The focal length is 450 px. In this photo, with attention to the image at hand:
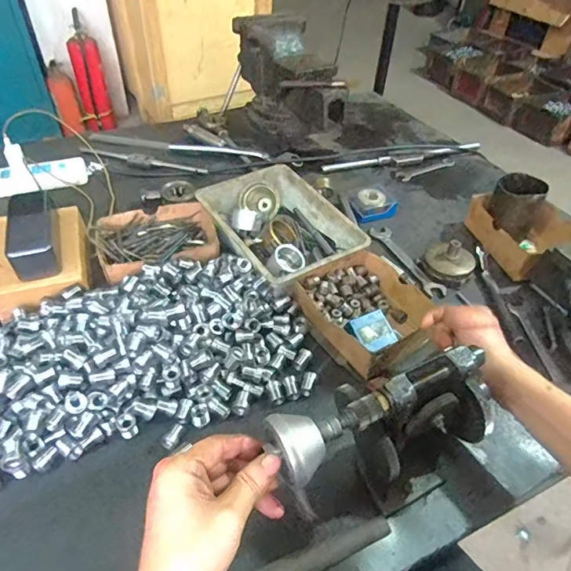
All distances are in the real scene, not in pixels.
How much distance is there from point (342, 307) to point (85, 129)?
2067mm

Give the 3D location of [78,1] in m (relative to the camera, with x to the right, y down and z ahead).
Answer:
(-0.921, -1.267, 1.998)

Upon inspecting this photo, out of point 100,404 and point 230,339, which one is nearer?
point 100,404

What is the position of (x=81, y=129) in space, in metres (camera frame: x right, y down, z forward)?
(-0.992, -0.756, 2.177)

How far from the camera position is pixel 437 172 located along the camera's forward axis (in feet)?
3.093

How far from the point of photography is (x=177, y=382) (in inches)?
20.47

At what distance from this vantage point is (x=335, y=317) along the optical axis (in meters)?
0.617

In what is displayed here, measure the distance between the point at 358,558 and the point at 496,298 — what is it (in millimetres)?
420

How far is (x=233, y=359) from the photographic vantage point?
544mm

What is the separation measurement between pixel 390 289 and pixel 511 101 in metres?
2.390

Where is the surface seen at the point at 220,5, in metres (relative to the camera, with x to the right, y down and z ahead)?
(-0.289, -1.232, 1.975)

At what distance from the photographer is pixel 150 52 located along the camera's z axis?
194.7 centimetres

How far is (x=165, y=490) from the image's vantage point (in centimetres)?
27.7

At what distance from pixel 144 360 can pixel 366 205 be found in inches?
18.88

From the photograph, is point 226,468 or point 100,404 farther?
point 100,404

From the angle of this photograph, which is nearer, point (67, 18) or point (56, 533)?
point (56, 533)

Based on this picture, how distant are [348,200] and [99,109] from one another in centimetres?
185.1

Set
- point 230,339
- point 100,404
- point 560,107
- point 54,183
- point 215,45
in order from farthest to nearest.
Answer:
1. point 560,107
2. point 215,45
3. point 54,183
4. point 230,339
5. point 100,404

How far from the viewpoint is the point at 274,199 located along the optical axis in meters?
0.758

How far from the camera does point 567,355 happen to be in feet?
1.953

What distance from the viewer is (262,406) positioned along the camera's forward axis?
1.755 ft

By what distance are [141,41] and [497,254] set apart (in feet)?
6.004

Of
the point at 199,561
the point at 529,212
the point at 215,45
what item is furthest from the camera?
the point at 215,45
